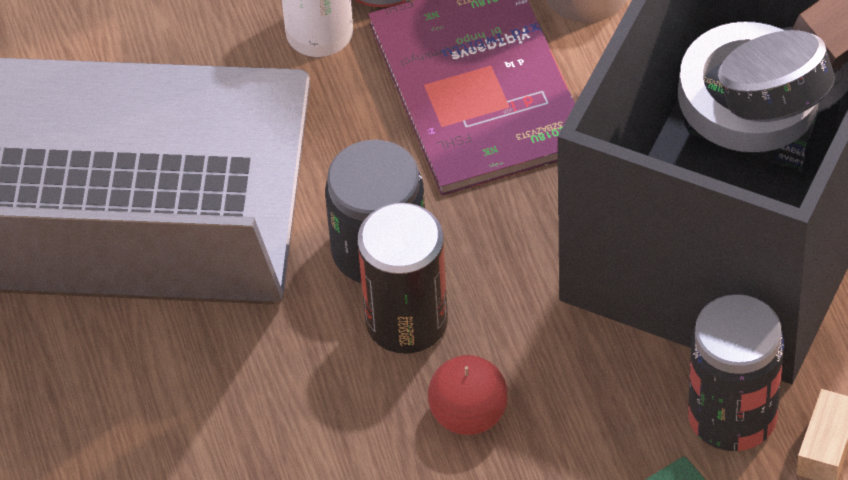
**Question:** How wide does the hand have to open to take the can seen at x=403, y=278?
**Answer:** 0.06 m.

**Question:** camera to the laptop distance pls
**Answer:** 2.81 m.

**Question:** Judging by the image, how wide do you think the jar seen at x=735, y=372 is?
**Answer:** 0.07 m.

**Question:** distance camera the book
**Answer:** 2.84 m.

